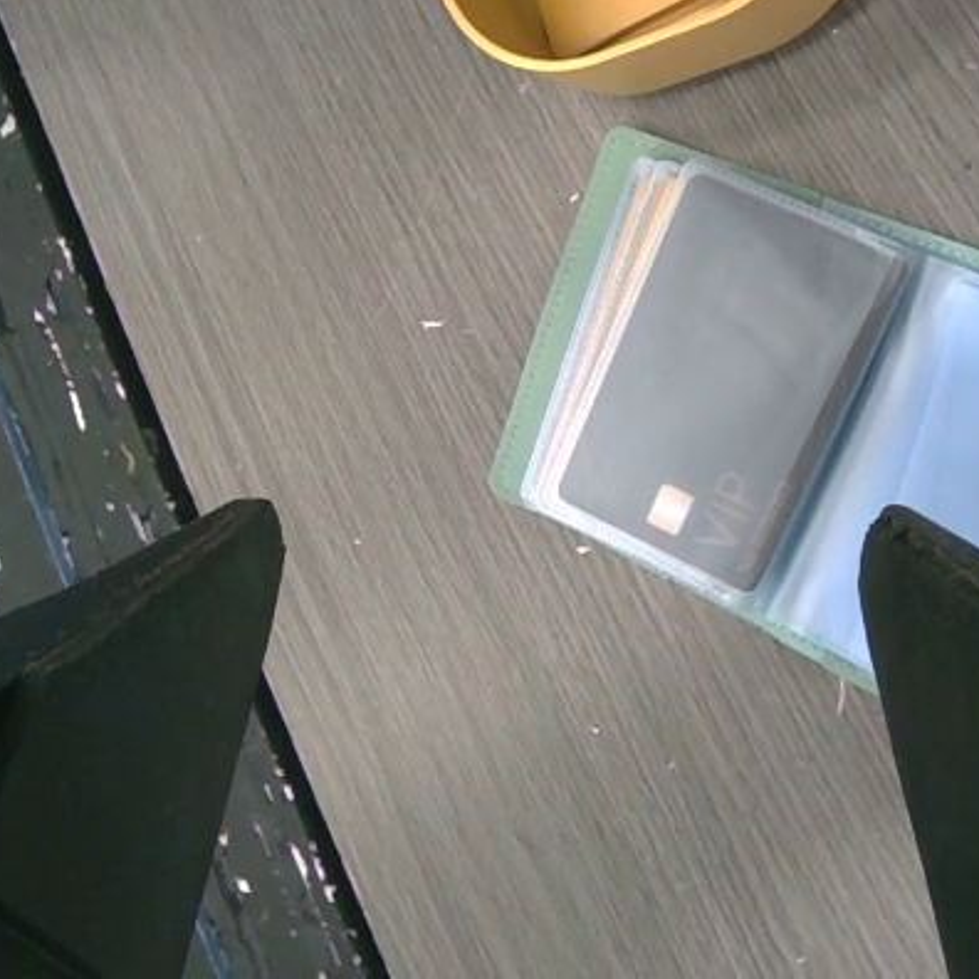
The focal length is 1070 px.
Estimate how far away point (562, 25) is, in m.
0.278
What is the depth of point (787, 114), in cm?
25.9
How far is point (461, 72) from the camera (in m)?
0.302
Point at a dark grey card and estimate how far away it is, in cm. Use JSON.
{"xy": [775, 288], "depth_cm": 24.1}
